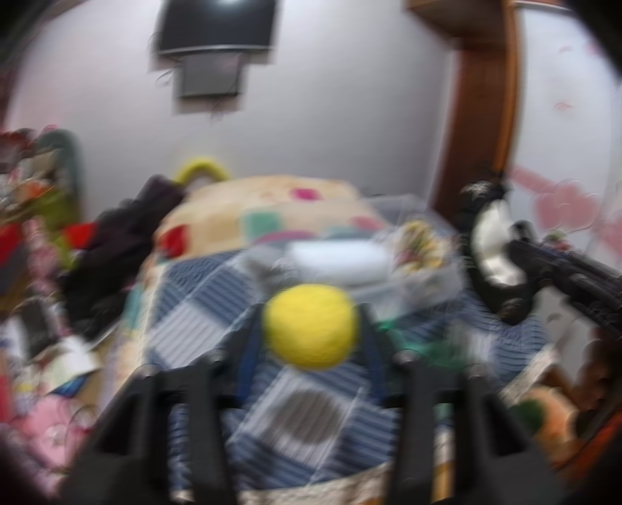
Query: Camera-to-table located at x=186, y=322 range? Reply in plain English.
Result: The camera sees the table located at x=186, y=322 at a depth of 9 in.
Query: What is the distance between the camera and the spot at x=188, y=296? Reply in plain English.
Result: Measured from the camera, the spot at x=188, y=296 is 10 in away.
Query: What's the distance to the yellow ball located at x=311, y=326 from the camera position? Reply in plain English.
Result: In this image, the depth of the yellow ball located at x=311, y=326 is roughly 4 in.
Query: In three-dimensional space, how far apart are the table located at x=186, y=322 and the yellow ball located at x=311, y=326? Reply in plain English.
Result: The distance from the table located at x=186, y=322 to the yellow ball located at x=311, y=326 is 8 in.
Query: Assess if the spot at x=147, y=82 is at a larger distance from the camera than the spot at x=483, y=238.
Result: yes
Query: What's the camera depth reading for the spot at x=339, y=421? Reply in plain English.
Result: The z-distance from the camera to the spot at x=339, y=421 is 6 in.
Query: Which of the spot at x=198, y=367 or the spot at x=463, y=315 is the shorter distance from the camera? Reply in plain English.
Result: Of the two, the spot at x=198, y=367 and the spot at x=463, y=315, the one nearest the camera is the spot at x=198, y=367.
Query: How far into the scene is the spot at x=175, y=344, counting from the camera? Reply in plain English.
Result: The spot at x=175, y=344 appears at a camera distance of 8 in.
